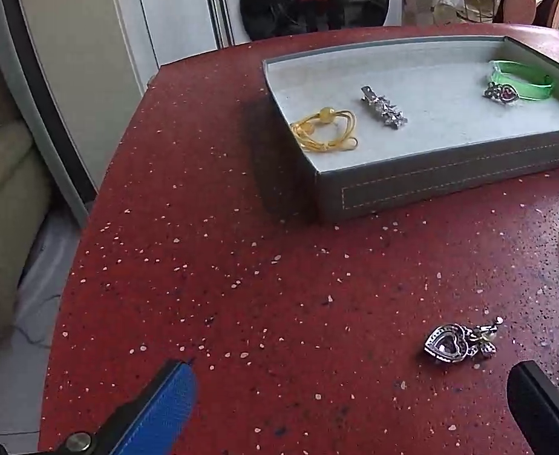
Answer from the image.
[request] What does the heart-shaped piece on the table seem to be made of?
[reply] Silver-colored metal
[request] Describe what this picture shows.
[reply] A speckled dark red tabletop holds a grey-sided tray with small pieces of jewelry in it, and a silver heart-shaped piece lies on the table in front, with parts of a gripper at the lower edges.
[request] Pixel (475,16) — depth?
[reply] 863 millimetres
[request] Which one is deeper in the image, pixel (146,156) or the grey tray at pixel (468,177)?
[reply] pixel (146,156)
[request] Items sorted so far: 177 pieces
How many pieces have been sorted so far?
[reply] So far, 177 pieces have been sorted.
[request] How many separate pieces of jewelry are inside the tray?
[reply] There are three pieces in the tray.
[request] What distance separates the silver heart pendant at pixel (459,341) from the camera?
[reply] 141 millimetres
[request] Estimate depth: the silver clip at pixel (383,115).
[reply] 275 millimetres
